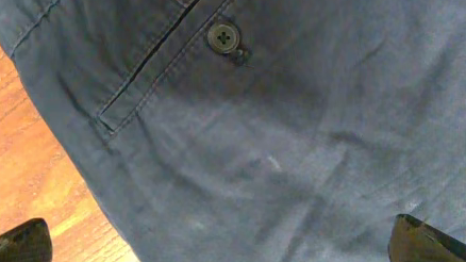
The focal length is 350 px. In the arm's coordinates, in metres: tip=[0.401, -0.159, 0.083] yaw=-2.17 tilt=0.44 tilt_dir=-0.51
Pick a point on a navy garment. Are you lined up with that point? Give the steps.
Navy garment: pixel (254, 159)
Spot straight below the gripper: (224, 192)
Error right in the image ≈ 0.015 m
Error up in the image ≈ 0.016 m
Image right, in the arm's axes = (cos(yaw), sin(yaw)) = (cos(-2.17), sin(-2.17)) = (-0.564, -0.826)
Image up, in the arm's axes = (-sin(yaw), cos(yaw)) = (0.826, -0.564)
Move = error right * image right + error up * image up = 0.015 * (-0.564, -0.826) + 0.016 * (0.826, -0.564) = (0.005, -0.021) m
New position = tip + move = (0.401, -0.159) + (0.005, -0.021) = (0.406, -0.180) m
Length of the move = sqrt(0.005^2 + (-0.021)^2) = 0.022 m
Lined up (within 0.02 m)? 0.022 >= 0.02, so no
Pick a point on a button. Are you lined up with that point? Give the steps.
Button: pixel (223, 33)
Spot straight below the gripper: (224, 192)
Error right in the image ≈ 0.000 m
Error up in the image ≈ 0.076 m
Image right, in the arm's axes = (cos(yaw), sin(yaw)) = (cos(-2.17), sin(-2.17)) = (-0.564, -0.826)
Image up, in the arm's axes = (-sin(yaw), cos(yaw)) = (0.826, -0.564)
Move = error right * image right + error up * image up = 0.000 * (-0.564, -0.826) + 0.076 * (0.826, -0.564) = (0.063, -0.043) m
New position = tip + move = (0.401, -0.159) + (0.063, -0.043) = (0.464, -0.202) m
Length of the move = sqrt(0.063^2 + (-0.043)^2) = 0.076 m
Lined up (within 0.02 m)? 0.076 >= 0.02, so no
